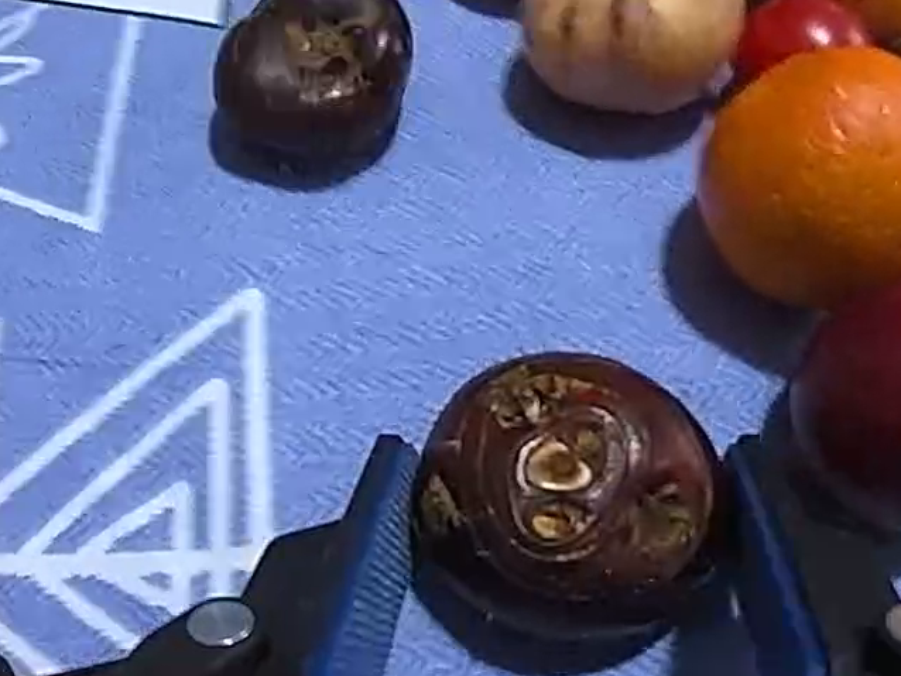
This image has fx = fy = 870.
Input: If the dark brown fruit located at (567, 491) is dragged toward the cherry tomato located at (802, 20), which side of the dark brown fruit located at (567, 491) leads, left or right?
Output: Right
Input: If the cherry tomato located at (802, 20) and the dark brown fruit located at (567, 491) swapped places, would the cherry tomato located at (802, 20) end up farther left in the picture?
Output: Yes
